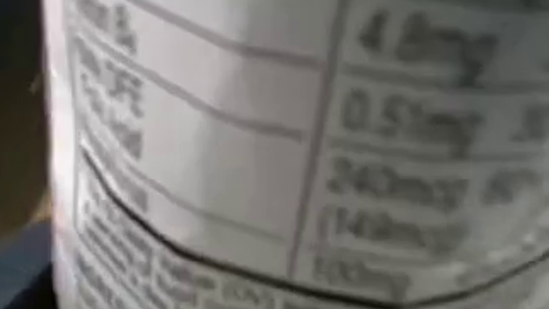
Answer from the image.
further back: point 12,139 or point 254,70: Point 12,139
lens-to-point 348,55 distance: 4.6 cm
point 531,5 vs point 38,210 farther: Point 38,210
